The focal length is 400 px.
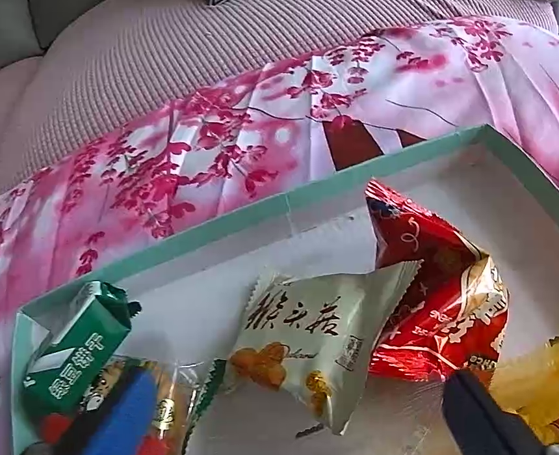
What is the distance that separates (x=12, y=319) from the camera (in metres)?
0.222

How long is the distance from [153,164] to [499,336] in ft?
0.786

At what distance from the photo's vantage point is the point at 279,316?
0.504ft

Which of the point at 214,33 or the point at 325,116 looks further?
the point at 214,33

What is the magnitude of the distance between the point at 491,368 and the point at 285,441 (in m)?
0.087

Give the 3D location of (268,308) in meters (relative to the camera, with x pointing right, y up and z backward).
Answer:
(-0.004, -0.033, -0.162)

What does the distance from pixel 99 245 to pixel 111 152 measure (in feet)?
0.328

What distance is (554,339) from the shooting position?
12.0 cm

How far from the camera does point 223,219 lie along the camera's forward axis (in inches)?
7.72

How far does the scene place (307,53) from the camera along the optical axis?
33.6 centimetres

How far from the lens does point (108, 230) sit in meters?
0.244

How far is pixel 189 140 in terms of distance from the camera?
0.283 meters

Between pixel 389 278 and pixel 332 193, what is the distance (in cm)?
7.2

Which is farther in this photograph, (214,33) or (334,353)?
(214,33)

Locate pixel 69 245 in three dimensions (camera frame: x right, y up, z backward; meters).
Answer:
(-0.143, -0.010, -0.246)

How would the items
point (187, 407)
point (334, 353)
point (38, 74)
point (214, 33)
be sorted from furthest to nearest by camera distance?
point (38, 74) > point (214, 33) > point (187, 407) > point (334, 353)

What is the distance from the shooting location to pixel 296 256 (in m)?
0.202

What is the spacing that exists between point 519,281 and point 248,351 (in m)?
0.129

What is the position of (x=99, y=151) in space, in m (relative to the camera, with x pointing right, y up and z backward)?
(-0.151, 0.066, -0.308)

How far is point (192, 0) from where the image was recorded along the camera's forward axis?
17.47 inches

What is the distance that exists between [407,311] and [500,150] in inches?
4.95

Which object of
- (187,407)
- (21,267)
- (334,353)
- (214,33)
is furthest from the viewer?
(214,33)

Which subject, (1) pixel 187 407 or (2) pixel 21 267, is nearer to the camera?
(1) pixel 187 407
